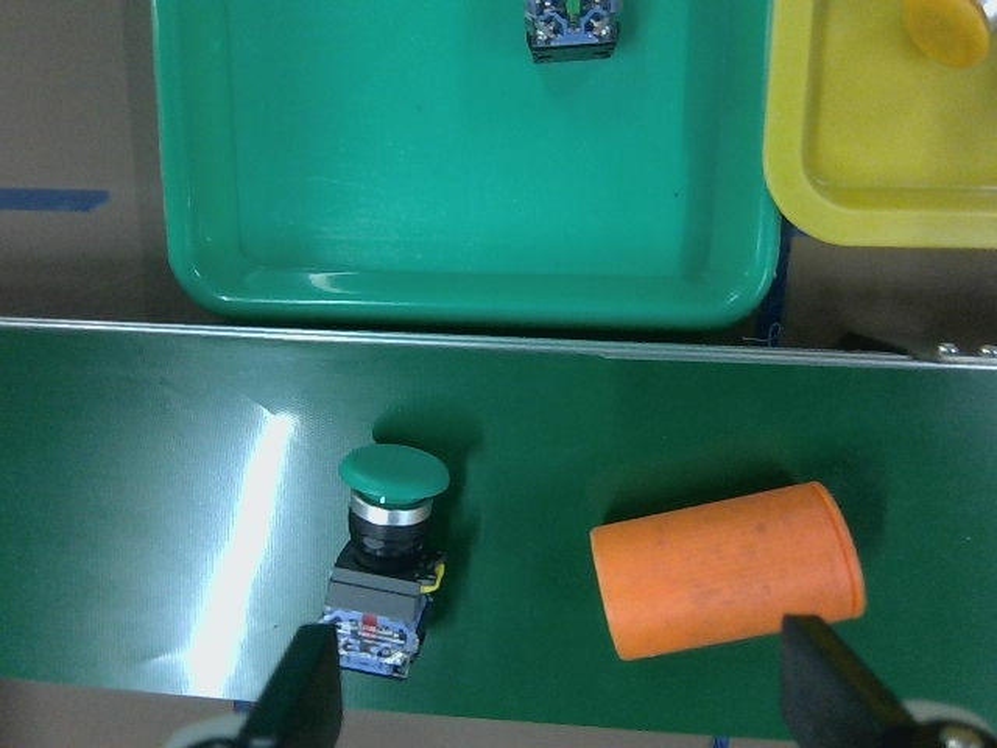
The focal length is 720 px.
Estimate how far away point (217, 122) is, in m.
0.309
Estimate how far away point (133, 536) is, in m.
0.284
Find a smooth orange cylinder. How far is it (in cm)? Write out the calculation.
Location: (704, 575)
Endpoints: (601, 596), (855, 545)
Apparent span = √((855 - 601)² + (596 - 545)²) = 259 px
Real span ≈ 8.0 cm
Distance = focal length · real span / apparent span = 720 · 8.0 / 259 = 22.2 cm
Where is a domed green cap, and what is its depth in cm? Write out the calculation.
Location: (399, 476)
Endpoints: (340, 476), (447, 476)
Apparent span = 447 - 340 = 107 px
Real span ≈ 3.8 cm
Distance = focal length · real span / apparent span = 720 · 3.8 / 107 = 25.6 cm
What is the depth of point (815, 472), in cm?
25.9
